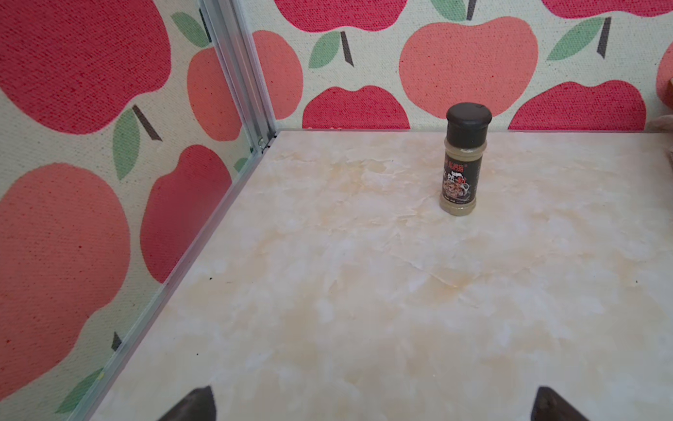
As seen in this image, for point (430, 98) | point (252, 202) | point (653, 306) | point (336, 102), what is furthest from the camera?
point (336, 102)

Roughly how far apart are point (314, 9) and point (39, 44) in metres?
0.298

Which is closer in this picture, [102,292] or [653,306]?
[653,306]

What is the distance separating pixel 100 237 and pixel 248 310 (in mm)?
160

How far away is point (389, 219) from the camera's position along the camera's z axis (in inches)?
14.23

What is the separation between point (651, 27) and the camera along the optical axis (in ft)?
1.191

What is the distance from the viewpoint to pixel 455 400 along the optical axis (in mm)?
222

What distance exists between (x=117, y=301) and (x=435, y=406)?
326 mm

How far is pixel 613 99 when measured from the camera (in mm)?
420

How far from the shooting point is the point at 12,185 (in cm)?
27.5

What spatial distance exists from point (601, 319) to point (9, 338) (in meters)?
0.462

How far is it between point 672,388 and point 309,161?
1.380 ft

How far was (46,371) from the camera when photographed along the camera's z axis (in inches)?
11.77

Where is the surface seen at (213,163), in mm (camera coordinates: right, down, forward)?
(-173, -64, 495)

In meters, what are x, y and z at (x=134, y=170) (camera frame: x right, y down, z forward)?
(-0.210, -0.039, 0.373)

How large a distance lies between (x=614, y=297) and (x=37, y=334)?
1.570 ft

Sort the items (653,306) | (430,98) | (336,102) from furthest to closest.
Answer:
(336,102)
(430,98)
(653,306)

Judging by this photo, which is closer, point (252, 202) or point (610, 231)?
point (610, 231)

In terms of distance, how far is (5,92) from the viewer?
269mm

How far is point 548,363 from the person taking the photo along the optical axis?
0.226 m

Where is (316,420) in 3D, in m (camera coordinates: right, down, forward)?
(-0.013, 0.139, 0.232)

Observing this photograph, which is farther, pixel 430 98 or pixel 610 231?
pixel 430 98

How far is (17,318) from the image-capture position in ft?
0.919
